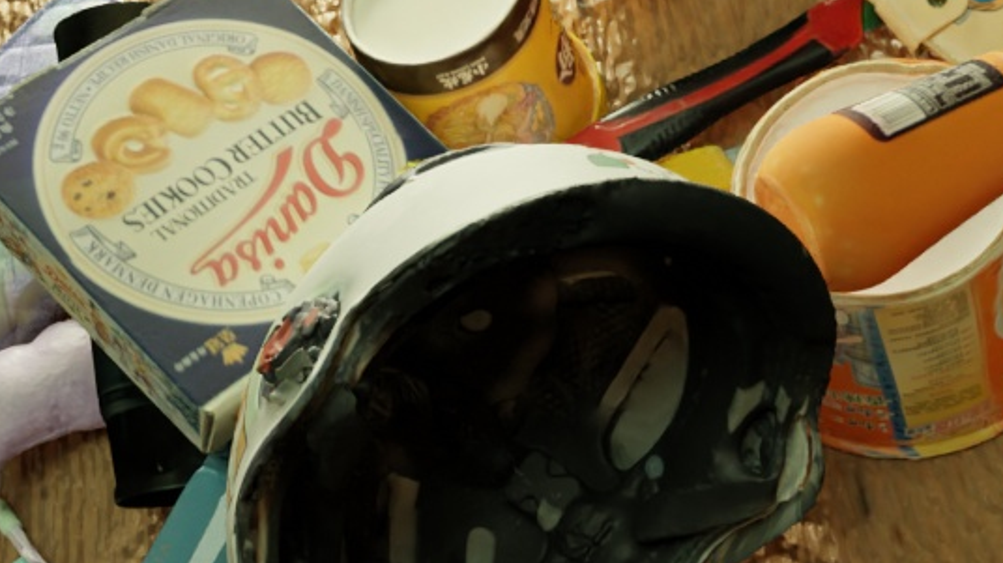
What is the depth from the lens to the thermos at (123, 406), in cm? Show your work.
Opposite edges: (97, 5), (158, 509)
Real size parallel to the image plane ≈ 25.1 cm
Size in the image = √((158 - 97)² + (509 - 5)²) = 508 px
Focal length ≈ 1720 px
Distance from the camera = focal length × real size / size in the image = 1720 × 25.1 / 508 = 85.0 cm
